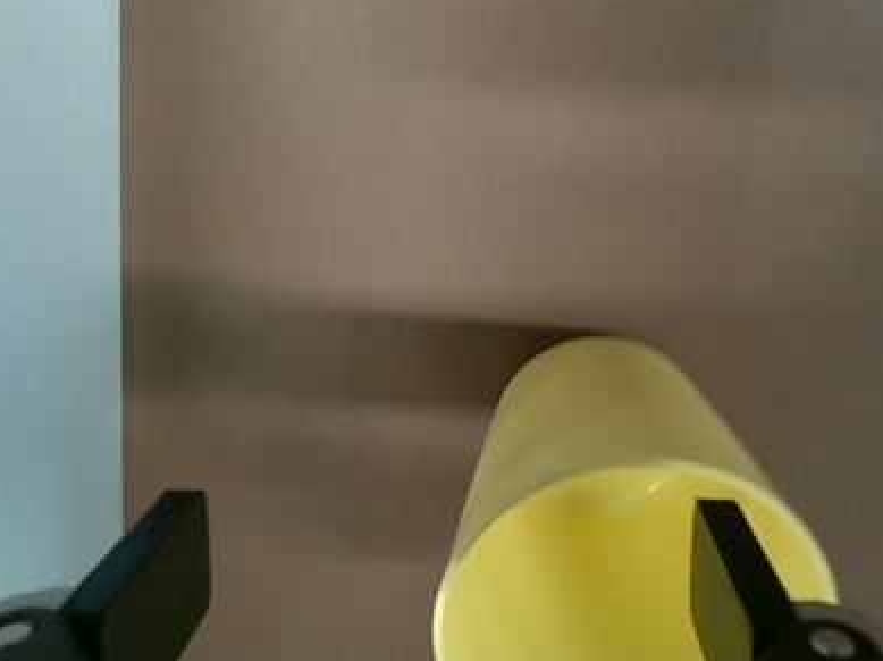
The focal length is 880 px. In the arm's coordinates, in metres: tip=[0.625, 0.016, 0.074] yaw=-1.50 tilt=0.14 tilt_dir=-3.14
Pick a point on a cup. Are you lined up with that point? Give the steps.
Cup: pixel (591, 462)
Where the gripper would land: (452, 544)
Offset right in the image ~ 0.026 m
Offset up in the image ~ 0.017 m
Image right, in the arm's axes = (cos(yaw), sin(yaw)) = (cos(-1.50), sin(-1.50)) = (0.071, -0.997)
Image up, in the arm's axes = (-sin(yaw), cos(yaw)) = (0.997, 0.071)
Move = offset right * image right + offset up * image up = 0.026 * (0.071, -0.997) + 0.017 * (0.997, 0.071) = (0.019, -0.025) m
Target = tip + move = (0.625, 0.016) + (0.019, -0.025) = (0.644, -0.009) m
Distance to move = sqrt(0.019**2 + (-0.025)**2) = 0.031 m
Lined up (within 0.02 m)? 0.031 >= 0.02, so no
